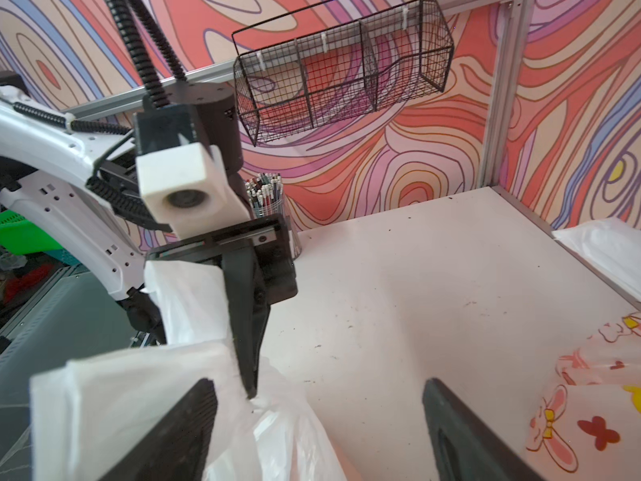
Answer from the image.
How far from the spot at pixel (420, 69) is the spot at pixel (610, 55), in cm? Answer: Looks like 27.7 cm.
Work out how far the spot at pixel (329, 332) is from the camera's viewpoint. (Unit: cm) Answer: 47.3 cm or so.
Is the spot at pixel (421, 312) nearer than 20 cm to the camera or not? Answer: no
